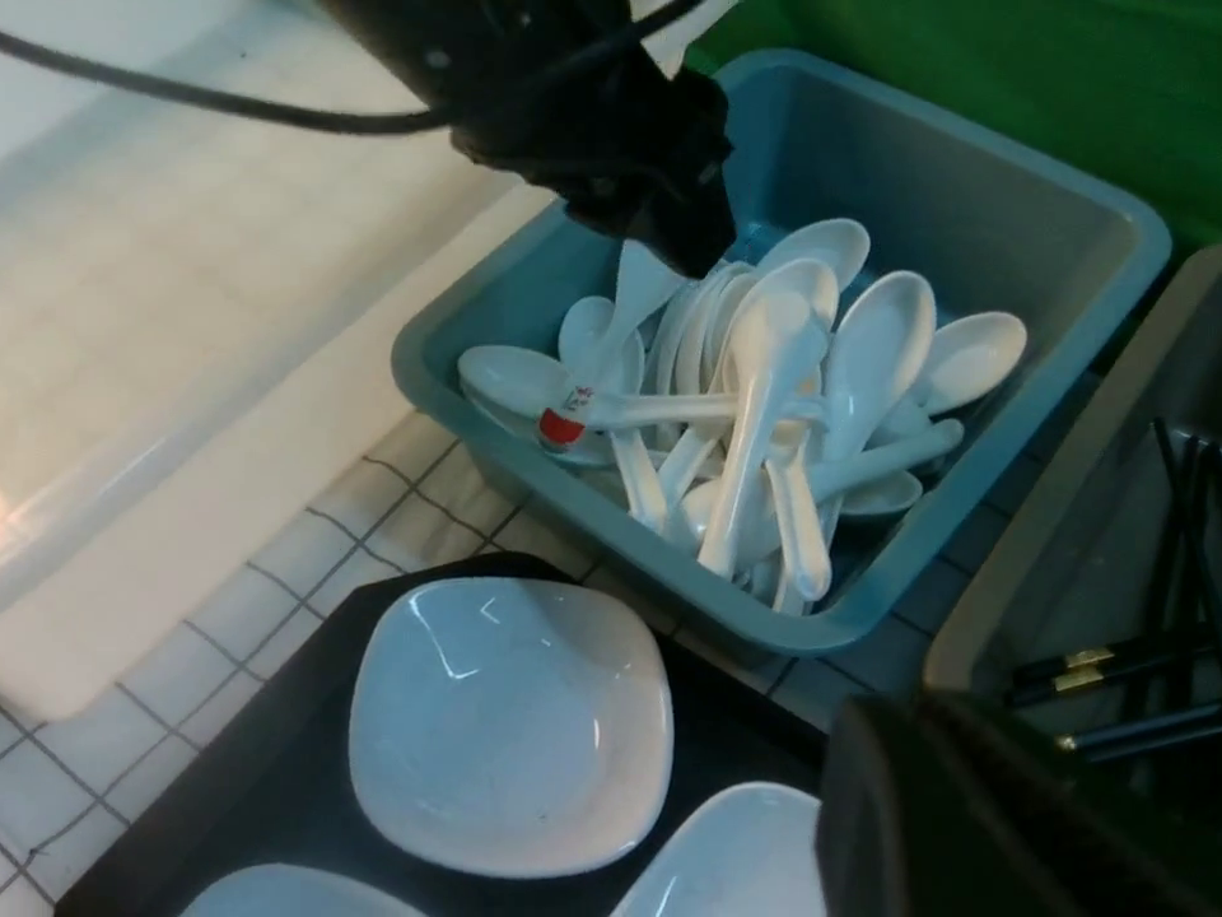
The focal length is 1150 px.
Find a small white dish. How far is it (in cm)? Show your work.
Pixel: (511, 708)
Edges: (352, 713), (671, 743)
Span in the image = √((671 − 352)² + (743 − 713)²) = 320 px
True span ≈ 12.6 cm
Distance = focal length × true span ÷ span in the image = 1150 × 12.6 ÷ 320 = 45.3 cm
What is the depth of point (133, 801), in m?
0.472
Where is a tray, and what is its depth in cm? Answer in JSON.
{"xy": [256, 806], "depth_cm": 45.3}
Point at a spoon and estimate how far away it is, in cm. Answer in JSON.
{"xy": [584, 322], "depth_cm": 55.7}
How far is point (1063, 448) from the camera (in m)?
0.449
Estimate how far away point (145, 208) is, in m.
0.683
